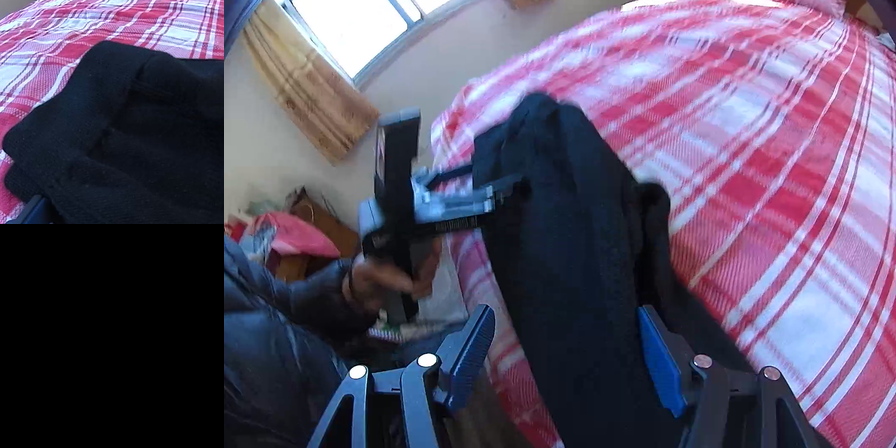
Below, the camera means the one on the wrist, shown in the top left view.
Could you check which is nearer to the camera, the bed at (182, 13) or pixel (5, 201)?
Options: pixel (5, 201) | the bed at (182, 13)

pixel (5, 201)

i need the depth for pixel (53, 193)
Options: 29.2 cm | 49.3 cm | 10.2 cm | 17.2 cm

10.2 cm

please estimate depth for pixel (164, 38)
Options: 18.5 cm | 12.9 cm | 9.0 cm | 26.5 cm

26.5 cm

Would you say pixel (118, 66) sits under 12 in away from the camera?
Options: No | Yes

Yes

